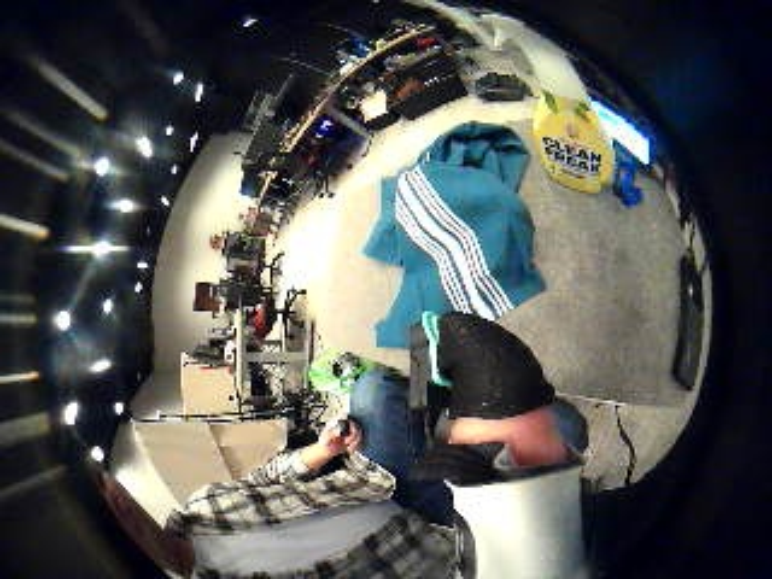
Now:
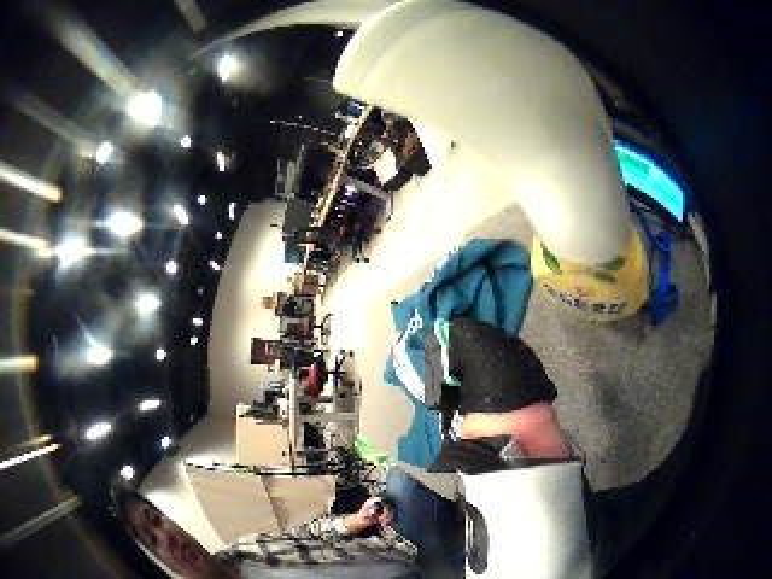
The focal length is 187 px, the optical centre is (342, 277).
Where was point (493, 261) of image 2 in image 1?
[494, 144]
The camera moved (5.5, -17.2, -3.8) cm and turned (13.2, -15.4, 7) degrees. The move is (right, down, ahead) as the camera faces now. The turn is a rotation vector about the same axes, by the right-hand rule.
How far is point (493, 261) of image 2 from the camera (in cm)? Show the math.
In image 1: (494, 144)
Lens distortion: too large to triangulate
Depth ~ 21.0 cm
